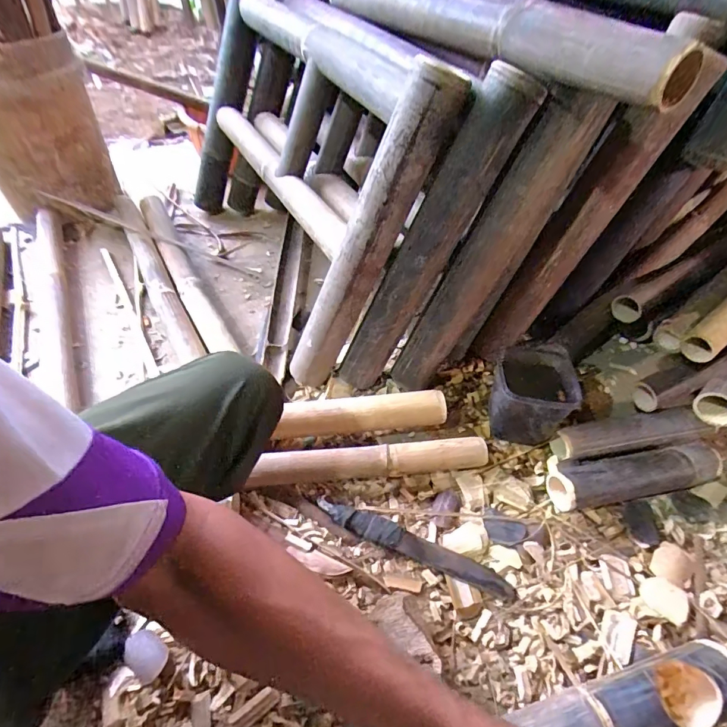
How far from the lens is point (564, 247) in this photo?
654mm

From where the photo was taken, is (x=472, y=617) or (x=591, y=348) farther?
(x=591, y=348)

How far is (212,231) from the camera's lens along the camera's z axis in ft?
3.372

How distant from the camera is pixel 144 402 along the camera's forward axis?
42.5 cm

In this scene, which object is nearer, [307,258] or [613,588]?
[613,588]

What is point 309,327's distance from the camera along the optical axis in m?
0.694

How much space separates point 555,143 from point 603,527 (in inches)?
20.60

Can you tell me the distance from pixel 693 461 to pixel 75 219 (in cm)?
128.4

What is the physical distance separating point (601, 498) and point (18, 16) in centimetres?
133.3

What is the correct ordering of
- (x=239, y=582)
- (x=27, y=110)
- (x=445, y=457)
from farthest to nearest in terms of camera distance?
(x=27, y=110)
(x=445, y=457)
(x=239, y=582)

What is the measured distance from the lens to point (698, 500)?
64.5 cm

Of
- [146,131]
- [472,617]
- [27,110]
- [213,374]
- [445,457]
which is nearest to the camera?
[213,374]

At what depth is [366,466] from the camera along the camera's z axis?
62.4cm

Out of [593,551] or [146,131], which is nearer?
[593,551]

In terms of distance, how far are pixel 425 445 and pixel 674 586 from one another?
0.364 meters

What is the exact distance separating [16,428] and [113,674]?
1.524ft

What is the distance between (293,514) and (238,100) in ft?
3.705

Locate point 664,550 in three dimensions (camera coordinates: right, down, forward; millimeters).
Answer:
(418, 260, 603)

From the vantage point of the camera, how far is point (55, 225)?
993mm

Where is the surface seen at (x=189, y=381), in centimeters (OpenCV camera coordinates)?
(-17.8, 1.9, 44.4)

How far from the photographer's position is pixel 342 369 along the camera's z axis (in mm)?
767

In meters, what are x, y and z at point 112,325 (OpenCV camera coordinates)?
(-0.495, -0.076, 0.854)

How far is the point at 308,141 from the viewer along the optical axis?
758 mm
